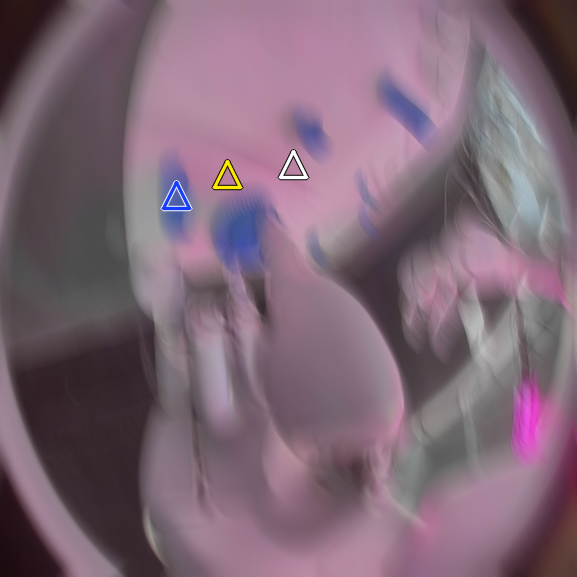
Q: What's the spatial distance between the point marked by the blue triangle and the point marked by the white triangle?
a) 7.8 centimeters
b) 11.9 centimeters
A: a
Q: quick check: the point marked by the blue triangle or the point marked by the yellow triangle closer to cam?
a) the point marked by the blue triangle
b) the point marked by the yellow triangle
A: a
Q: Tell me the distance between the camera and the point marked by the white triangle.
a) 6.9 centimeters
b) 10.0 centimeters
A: b
